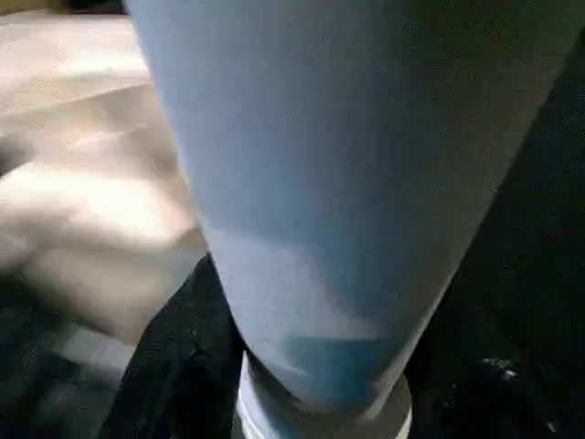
The camera depth at the spot at (x=519, y=258) is nineteen centimetres.
The camera depth at the spot at (x=567, y=276) is eighteen centimetres.
The camera depth at the spot at (x=505, y=254) is nineteen centimetres.
